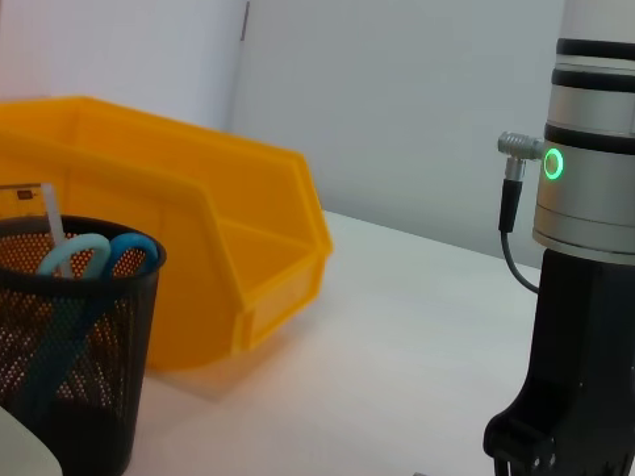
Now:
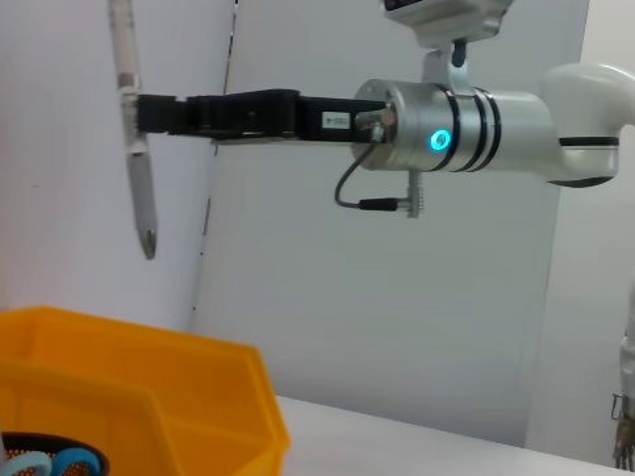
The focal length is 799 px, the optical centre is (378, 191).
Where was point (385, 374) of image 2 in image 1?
[420, 193]
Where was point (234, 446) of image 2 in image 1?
[278, 248]
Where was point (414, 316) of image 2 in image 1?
[454, 138]
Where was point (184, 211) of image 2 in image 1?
[223, 12]
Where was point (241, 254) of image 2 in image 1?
[279, 63]
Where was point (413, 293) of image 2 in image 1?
[455, 115]
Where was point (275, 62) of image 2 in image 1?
out of view
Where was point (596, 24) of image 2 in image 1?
out of view
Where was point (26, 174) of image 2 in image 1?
out of view
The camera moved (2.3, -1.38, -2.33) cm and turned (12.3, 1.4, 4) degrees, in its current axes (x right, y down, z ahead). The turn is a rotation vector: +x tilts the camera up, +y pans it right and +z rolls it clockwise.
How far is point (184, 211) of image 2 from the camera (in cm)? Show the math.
Match in image 1: (223, 12)
Lens distortion: small
With the camera's turn undone = (223, 12) rotated by (-12.3, -1.4, -4) degrees = (200, 197)
Shift in x = 200 - 184 = 16 px
Pixels from centre = 200 - 378 = -178 px
Depth = (focal length * move right - pixels from centre * move ahead) / shift = (799 * 2.3 - (-178) * (-2.33)) / 16 = (1837.7 - 414.74) / 16 = 1422.96 / 16 = 88.9 cm
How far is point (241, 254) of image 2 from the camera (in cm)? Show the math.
Match in image 1: (279, 63)
Lens distortion: small
With the camera's turn undone = (279, 63) rotated by (-12.3, -1.4, -4) degrees = (258, 243)
Shift in x = 258 - 241 = 17 px
Pixels from centre = 258 - 378 = -120 px
Depth = (focal length * move right - pixels from centre * move ahead) / shift = (799 * 2.3 - (-120) * (-2.33)) / 17 = (1837.7 - 279.6) / 17 = 1558.1 / 17 = 91.7 cm
